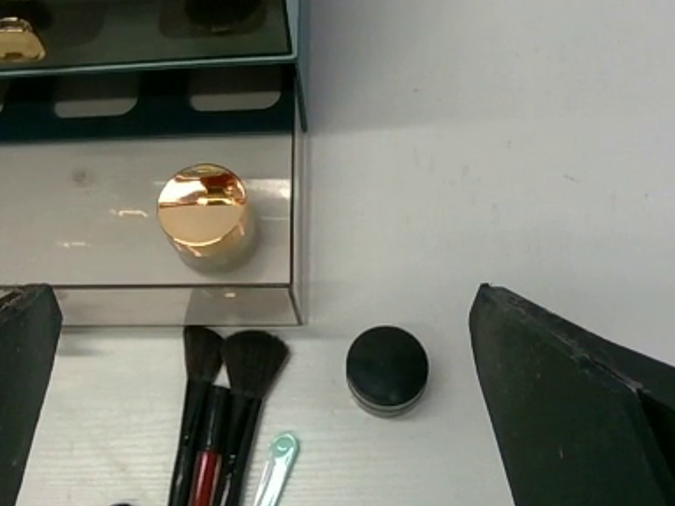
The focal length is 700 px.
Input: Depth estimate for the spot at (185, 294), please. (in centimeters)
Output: 37.7 cm
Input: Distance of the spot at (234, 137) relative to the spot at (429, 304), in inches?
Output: 7.1 in
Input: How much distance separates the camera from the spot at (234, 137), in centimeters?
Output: 48.9 cm
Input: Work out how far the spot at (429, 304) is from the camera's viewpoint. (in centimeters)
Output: 43.7 cm
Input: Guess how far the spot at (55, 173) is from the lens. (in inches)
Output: 19.1 in
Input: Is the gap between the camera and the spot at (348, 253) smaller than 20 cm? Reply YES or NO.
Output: NO
